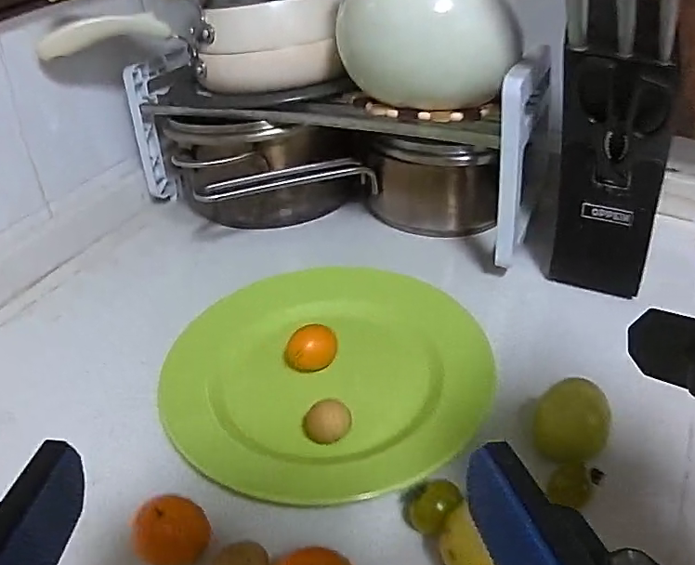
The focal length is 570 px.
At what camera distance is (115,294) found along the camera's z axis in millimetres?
490

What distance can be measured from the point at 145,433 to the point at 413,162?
1.018 ft

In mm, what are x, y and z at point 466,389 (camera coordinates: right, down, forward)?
(76, 66, 349)

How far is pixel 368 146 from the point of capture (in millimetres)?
526

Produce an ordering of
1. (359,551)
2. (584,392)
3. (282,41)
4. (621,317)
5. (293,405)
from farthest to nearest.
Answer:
(282,41), (621,317), (293,405), (584,392), (359,551)

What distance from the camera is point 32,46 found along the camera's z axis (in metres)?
0.45

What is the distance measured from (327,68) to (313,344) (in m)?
0.27

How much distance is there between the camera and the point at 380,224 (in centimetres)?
56.3

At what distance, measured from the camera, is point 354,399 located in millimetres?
365

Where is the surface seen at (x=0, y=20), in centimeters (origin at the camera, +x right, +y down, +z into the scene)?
(-34.6, -27.4, 46.2)

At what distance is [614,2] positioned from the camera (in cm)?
32.0

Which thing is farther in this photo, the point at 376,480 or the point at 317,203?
the point at 317,203

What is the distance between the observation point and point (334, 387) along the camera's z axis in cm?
37.5

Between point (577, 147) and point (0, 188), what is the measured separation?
0.51 meters

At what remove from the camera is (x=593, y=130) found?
1.248 feet

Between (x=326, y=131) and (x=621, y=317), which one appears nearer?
(x=621, y=317)

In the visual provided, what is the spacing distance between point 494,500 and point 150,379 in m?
0.34
